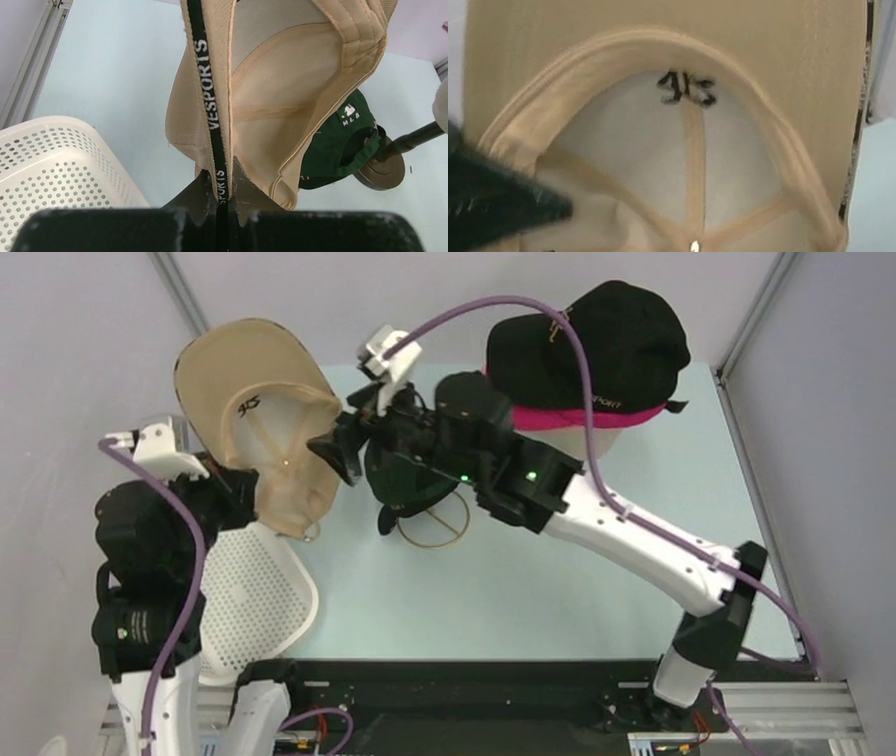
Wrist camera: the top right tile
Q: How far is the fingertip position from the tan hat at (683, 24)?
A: It's 11.4 cm.
